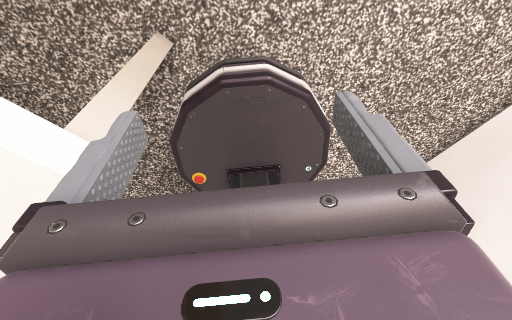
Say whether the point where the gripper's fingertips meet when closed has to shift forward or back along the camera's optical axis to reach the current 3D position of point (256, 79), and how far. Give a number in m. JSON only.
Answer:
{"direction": "forward", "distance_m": 0.587}

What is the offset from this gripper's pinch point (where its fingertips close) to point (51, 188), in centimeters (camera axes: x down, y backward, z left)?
(6.0, -17.7, 24.1)

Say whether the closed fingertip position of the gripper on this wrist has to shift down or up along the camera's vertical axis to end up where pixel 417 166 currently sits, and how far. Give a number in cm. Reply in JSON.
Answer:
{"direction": "down", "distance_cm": 2.8}

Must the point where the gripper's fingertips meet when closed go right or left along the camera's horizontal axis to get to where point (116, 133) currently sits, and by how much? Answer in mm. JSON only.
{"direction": "left", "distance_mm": 58}

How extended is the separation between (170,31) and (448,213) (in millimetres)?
992

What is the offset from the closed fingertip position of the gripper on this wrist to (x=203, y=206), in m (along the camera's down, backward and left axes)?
(0.038, 0.087, 0.004)

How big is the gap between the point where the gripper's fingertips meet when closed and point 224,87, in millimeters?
622

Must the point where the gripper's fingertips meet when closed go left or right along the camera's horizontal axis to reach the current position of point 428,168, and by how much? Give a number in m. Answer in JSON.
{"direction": "right", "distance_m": 0.072}

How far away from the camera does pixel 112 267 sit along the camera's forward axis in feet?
0.199

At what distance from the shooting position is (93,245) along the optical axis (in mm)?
66

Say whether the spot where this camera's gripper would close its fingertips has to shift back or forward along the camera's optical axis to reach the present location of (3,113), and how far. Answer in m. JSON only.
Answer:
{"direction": "forward", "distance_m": 0.163}

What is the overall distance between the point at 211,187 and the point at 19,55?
76.9 cm

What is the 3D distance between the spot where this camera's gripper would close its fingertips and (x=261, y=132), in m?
0.688

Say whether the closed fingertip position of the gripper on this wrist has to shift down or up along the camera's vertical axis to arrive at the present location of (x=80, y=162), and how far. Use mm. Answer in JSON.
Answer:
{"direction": "down", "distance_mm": 26}

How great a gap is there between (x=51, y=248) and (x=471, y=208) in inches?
50.11

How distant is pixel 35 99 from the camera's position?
1.008 metres

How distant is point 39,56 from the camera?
92.1 centimetres

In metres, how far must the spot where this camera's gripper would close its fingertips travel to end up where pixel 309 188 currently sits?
0.094

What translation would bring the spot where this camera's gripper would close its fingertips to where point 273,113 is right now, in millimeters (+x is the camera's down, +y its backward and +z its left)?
(-111, -648, -61)

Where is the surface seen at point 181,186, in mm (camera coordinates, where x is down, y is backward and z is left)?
(125, -1304, 351)
